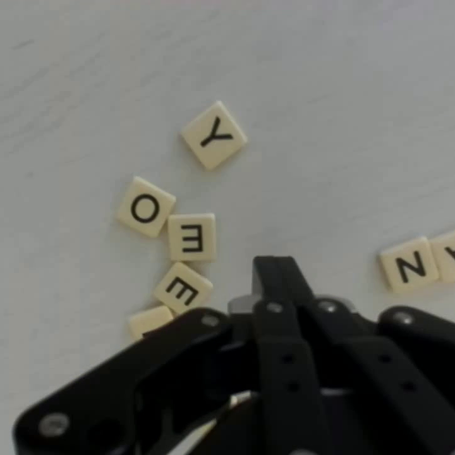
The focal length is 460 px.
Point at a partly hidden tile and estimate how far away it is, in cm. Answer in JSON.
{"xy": [408, 263], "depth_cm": 18.4}
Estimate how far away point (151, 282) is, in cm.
19.2
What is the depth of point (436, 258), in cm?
18.3
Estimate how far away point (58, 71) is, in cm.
16.9
